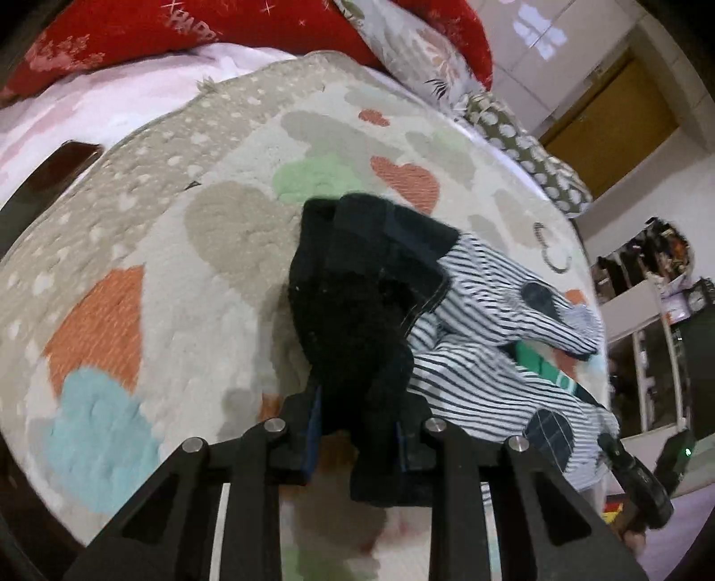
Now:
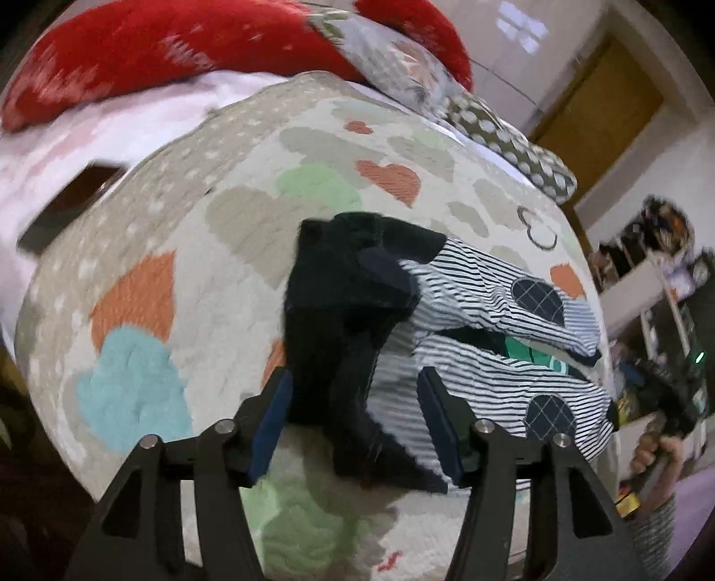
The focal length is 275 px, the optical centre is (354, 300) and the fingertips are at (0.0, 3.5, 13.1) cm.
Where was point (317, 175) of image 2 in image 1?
[323, 172]
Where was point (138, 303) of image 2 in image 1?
[98, 338]
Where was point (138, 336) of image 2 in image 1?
[100, 383]
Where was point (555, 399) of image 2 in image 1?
[557, 417]
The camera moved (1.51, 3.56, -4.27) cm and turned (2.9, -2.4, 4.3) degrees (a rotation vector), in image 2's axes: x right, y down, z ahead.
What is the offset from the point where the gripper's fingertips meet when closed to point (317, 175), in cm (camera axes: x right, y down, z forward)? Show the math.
Match in image 1: (323, 172)
Lens distortion: too large to triangulate
Depth by eye ≈ 28.9 cm
Right of the camera ≈ -4.3 cm
Down from the camera ≈ -14.3 cm
From the fingertips = (right, down, depth) − fingertips = (-4.3, -14.3, 28.9) − (0.0, 3.5, 13.1) = (-4.3, -17.8, 15.8) cm
Between the fingers? no
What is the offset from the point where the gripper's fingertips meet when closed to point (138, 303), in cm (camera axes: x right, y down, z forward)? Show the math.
Match in image 1: (98, 338)
Lens distortion: too large to triangulate
Depth by eye ≈ 15.2 cm
Right of the camera ≈ -15.5 cm
Down from the camera ≈ 0.2 cm
From the fingertips = (right, down, depth) − fingertips = (-15.5, 0.2, 15.2) − (0.0, 3.5, 13.1) = (-15.5, -3.3, 2.1) cm
Between the fingers? no
